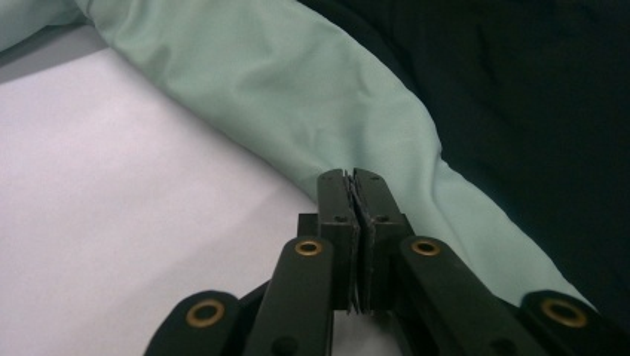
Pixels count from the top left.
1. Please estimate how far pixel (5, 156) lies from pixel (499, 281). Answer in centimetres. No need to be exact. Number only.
18
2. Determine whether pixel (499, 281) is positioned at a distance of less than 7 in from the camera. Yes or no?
yes
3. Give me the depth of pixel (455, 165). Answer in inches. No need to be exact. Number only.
5
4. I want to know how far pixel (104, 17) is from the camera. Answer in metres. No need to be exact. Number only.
0.14
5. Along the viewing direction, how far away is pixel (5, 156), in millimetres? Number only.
121
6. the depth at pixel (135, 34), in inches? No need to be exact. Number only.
5
